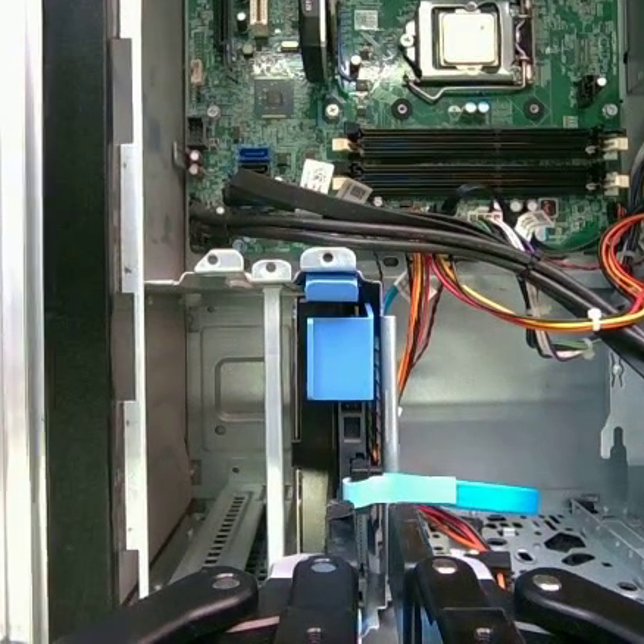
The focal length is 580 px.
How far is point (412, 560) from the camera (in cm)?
11.7
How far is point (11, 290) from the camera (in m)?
0.34
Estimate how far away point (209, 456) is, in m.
0.33
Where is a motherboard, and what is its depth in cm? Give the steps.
Position in the image: (421, 74)
Endpoints: (187, 93), (619, 93)
Apparent size = 619 - 187 = 432 px
Real size ~ 24.6 cm
Depth = focal length * real size / apparent size = 580 * 24.6 / 432 = 33.0 cm
